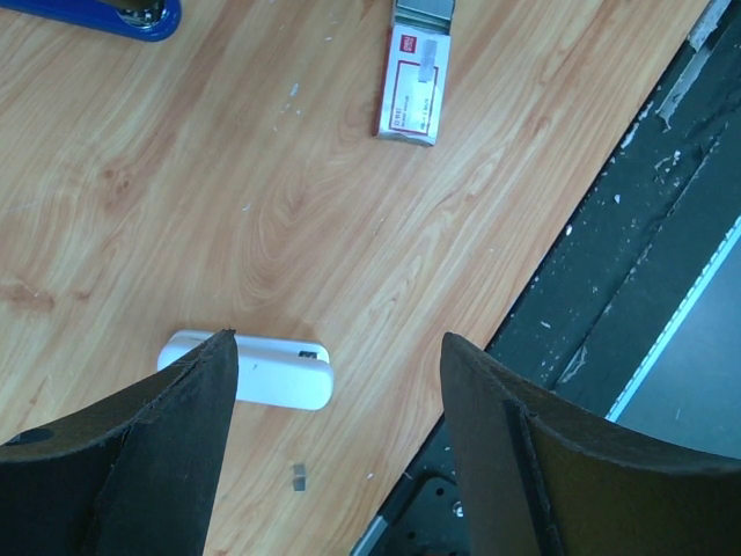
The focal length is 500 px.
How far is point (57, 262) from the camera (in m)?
0.308
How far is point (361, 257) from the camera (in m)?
0.342
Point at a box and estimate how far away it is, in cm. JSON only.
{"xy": [426, 37], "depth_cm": 31.1}
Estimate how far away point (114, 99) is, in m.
0.298
